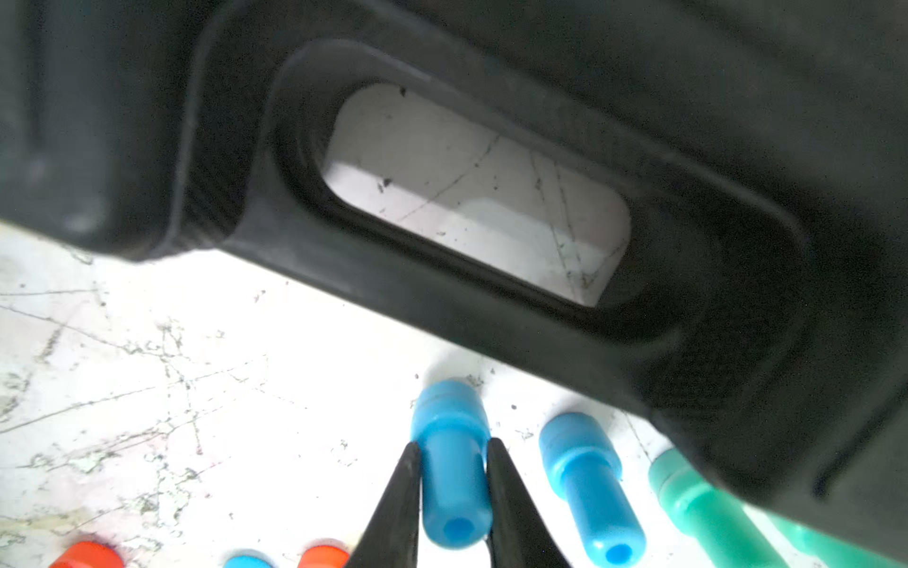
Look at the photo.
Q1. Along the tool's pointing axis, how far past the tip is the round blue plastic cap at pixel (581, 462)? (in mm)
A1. 8 millimeters

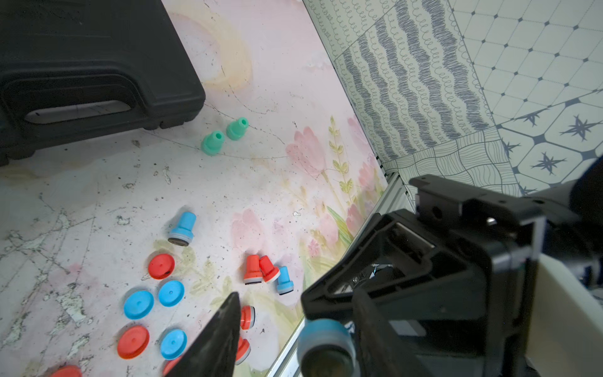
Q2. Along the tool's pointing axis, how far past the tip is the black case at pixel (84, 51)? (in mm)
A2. 163 millimeters

